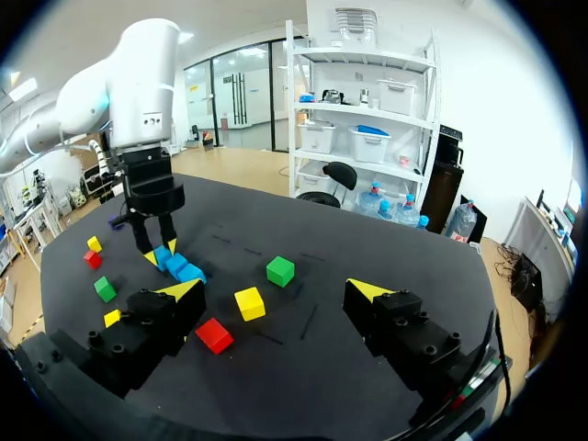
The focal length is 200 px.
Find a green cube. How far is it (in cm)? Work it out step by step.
Position in the image: (280, 268)
Opposite edges: (268, 264), (291, 278)
Apparent size = sqrt((291 - 268)**2 + (278 - 264)**2) = 27 px
Actual size ~ 3.9 cm
Distance = focal length * actual size / apparent size = 200 * 3.9 / 27 = 28.9 cm
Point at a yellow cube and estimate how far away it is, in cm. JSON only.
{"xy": [250, 302], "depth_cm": 22.0}
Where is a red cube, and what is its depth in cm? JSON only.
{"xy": [211, 333], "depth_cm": 18.1}
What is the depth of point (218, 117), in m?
3.666
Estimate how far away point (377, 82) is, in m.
1.291
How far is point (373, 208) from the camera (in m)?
1.172
